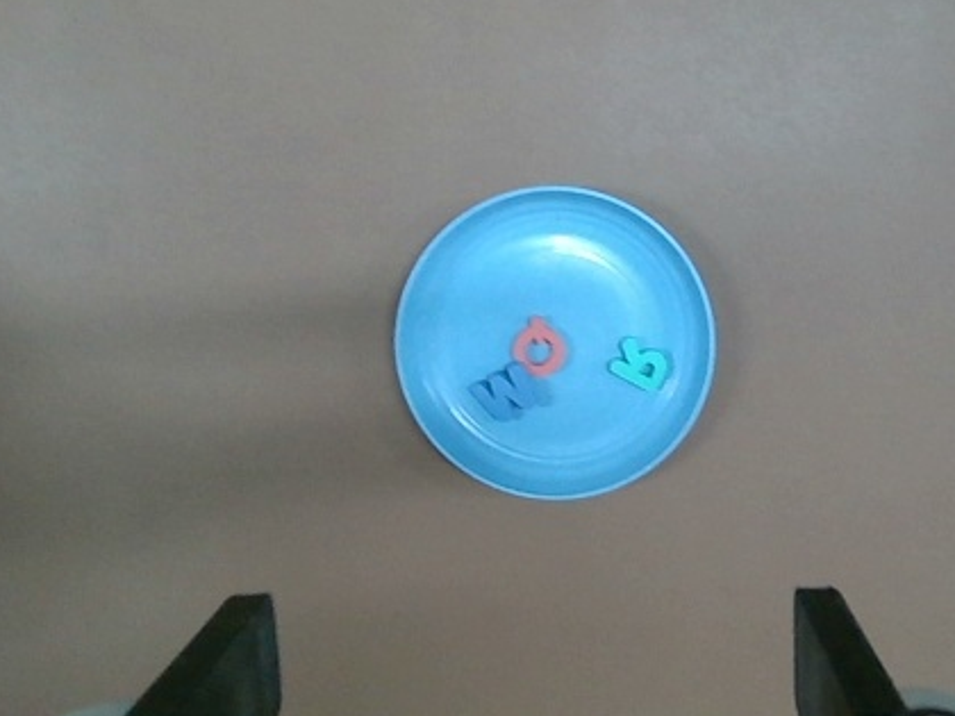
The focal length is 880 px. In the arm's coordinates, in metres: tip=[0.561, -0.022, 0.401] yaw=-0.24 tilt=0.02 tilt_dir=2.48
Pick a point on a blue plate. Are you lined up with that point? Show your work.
Blue plate: pixel (553, 330)
Going straight down, the gripper lands at: (583, 309)
Gap right in the image ≈ -0.019 m
Gap up in the image ≈ -0.014 m
Image right, in the arm's axes = (cos(yaw), sin(yaw)) = (cos(-0.24), sin(-0.24)) = (0.971, -0.238)
Image up, in the arm's axes = (-sin(yaw), cos(yaw)) = (0.238, 0.971)
Move = gap right × image right + gap up × image up = -0.019 × (0.971, -0.238) + (-0.014) × (0.238, 0.971) = (-0.022, -0.009) m
New position = tip + move = (0.561, -0.022) + (-0.022, -0.009) = (0.539, -0.031) m
Distance to move = √((-0.022)² + (-0.009)²) = 0.024 m
Lined up (within 0.02 m)? 0.024 ≥ 0.02, so no
